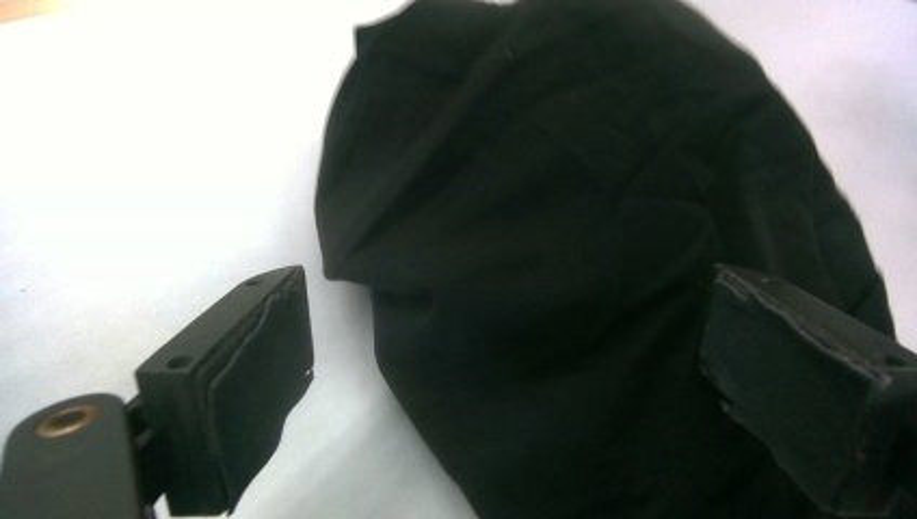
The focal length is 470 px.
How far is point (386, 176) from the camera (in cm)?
13.5
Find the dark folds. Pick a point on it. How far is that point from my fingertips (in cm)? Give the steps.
Where the fingertips would meet: at (501, 286), depth ≈ 11.2 cm
Dark folds: at (563, 217), depth ≈ 11.4 cm
Forward = object depth − fingertip depth = 11.4 − 11.2 = 0.2 cm
Right of the fingertips ≈ 1.5 cm
Down from the fingertips ≈ -1.7 cm
Straight-line distance = √(forward² + right² + down²) = √(0.2² + 1.5² + (-1.7)²) = 2.3 cm
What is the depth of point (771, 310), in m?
0.07
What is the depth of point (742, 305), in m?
0.08
